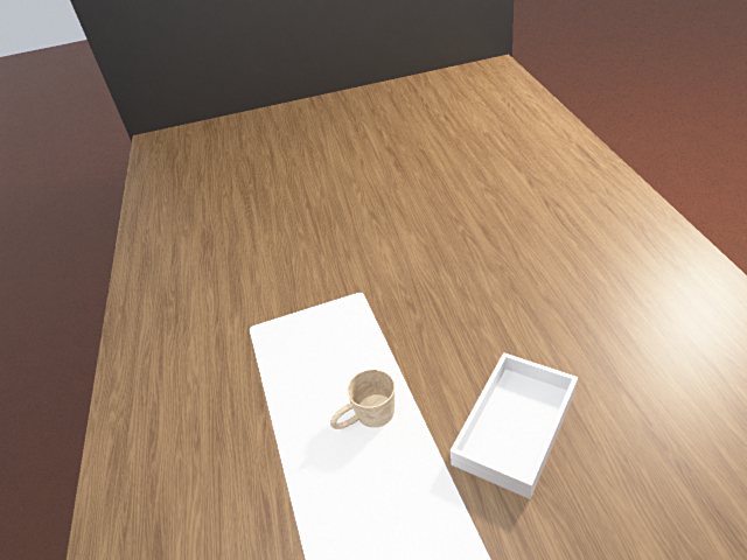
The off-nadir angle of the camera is 48 deg.
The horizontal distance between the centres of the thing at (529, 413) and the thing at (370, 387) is 0.215 m.
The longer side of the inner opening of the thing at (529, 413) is 0.186 m.
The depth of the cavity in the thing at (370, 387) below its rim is 0.055 m.
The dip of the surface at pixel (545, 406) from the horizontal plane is 0 deg.
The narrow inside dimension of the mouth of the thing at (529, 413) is 0.105 m.
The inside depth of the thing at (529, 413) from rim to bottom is 0.031 m.
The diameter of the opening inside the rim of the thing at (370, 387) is 0.069 m.
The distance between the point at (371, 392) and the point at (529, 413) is 0.245 m.
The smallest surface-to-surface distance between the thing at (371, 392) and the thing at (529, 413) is 0.111 m.
